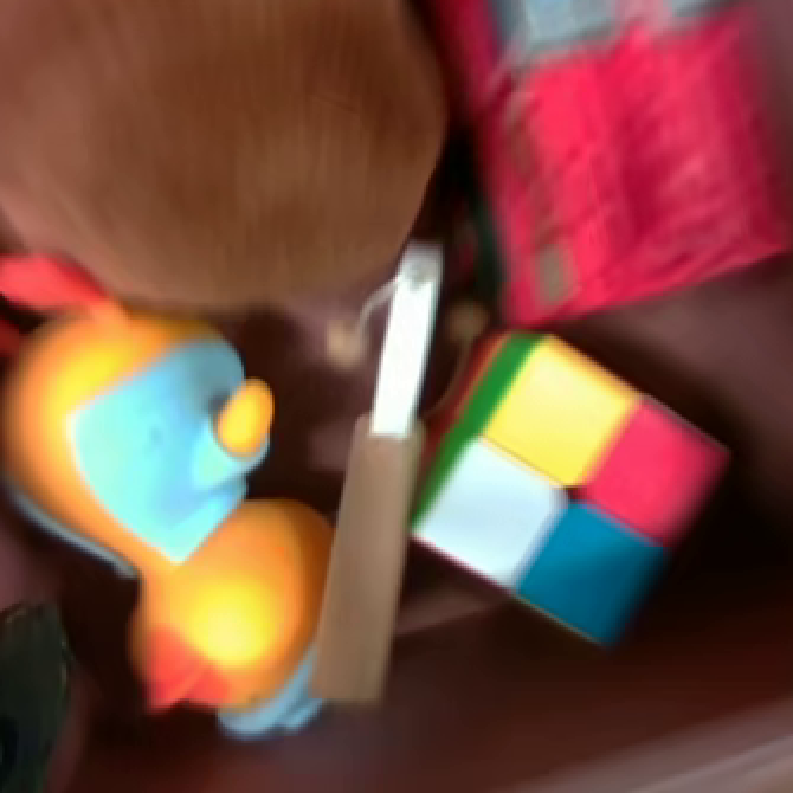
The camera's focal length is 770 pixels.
Q1. Would you say the duck toy at column 140, row 474 is left or right of the gripper? Reply in plain English.
A1. It's left for the duck toy at column 140, row 474.

Q2. What is the forward (approach-axis) distance from the jaw tips to the cube at column 566, row 484 (cm)? Reply in plain English.
A2. 6 centimetres forward.

Q3. Which vertical way does the arm shift, in its camera's picture, to aim straight at the red pack at column 626, row 117? Reply in plain English.
A3. Move up in the image.

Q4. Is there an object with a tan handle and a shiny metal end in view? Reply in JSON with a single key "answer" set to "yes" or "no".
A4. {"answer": "yes"}

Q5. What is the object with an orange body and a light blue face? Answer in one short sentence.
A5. It is a toy bird that looks like a duck.

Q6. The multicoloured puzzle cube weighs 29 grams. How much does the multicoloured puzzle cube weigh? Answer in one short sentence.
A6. The puzzle cube weighs 29 grams.

Q7. I want to know the distance between the gripper fingertips and the spot at column 150, row 107. In cm, please. Reply in plain English.
A7. Something like 9 centimetres.

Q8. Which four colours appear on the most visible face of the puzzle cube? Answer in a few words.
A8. Yellow, red, white and blue

